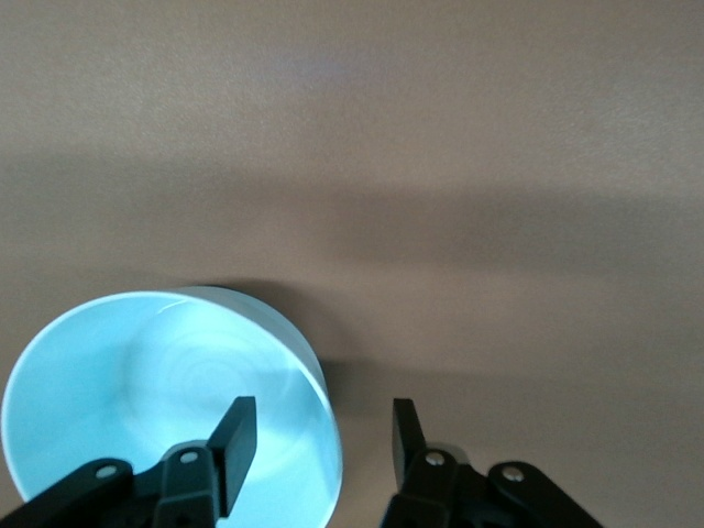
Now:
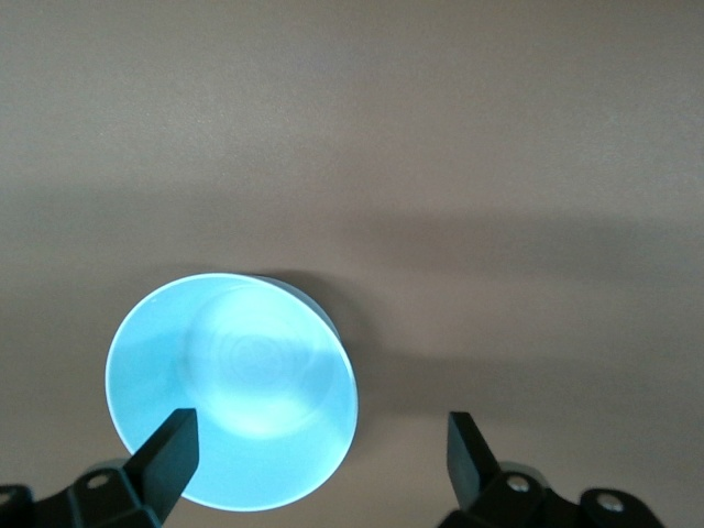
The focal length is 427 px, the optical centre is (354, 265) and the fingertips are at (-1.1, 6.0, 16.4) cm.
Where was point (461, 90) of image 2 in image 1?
[458, 23]
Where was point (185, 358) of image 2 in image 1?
[124, 388]
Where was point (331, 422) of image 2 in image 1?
[315, 459]
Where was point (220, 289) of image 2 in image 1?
[162, 307]
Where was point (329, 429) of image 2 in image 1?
[314, 467]
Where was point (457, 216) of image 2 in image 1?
[448, 192]
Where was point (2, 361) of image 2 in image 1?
out of view
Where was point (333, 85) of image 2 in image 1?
[287, 12]
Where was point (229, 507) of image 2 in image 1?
out of view
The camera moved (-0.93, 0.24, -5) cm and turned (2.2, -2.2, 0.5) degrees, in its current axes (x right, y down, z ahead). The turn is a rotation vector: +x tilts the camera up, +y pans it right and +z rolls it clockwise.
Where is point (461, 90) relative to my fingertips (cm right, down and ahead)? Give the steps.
Same point in image 1: (458, 23)
Lens distortion: small
Without the rotation = (458, 23) rotated by (-2.2, 2.2, -0.5) degrees = (471, 41)
Shift in y = 41 - 90 = -49 px
Pixels from centre = 41 - 265 = -224 px
Depth = (focal length * move down - pixels from centre * move ahead) / shift = (427 * 0.24 - (-224) * (-5)) / (-49) = (102.48 - 1120) / (-49) = -1017.52 / (-49) = 20.8 cm
Right of the camera = (x - centre x) * depth / focal length = (461 - 354) * 20.8 / 427 = 5.2 cm
Down from the camera = (y - centre y) * depth / focal length = (90 - 265) * 20.8 / 427 = -8.5 cm
Offset = (right, down, depth) - fingertips = (5.2, -8.5, 20.8) - (-1.1, 6.0, 16.4) = (6.3, -14.5, 4.4) cm
Is that point where the fingertips would close? no
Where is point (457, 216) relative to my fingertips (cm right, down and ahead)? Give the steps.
Same point in image 1: (448, 192)
Lens distortion: small, but there's too little parallax to triangulate reliably
Estimated depth ~ 21.2 cm
Right of the camera = (x - centre x) * depth / focal length = (457 - 354) * 21.2 / 427 = 5.1 cm
Down from the camera = (y - centre y) * depth / focal length = (216 - 265) * 21.2 / 427 = -2.4 cm
Offset = (right, down, depth) - fingertips = (5.1, -2.4, 21.2) - (-1.1, 6.0, 16.4) = (6.2, -8.4, 4.8) cm
Is that point where the fingertips would close? no
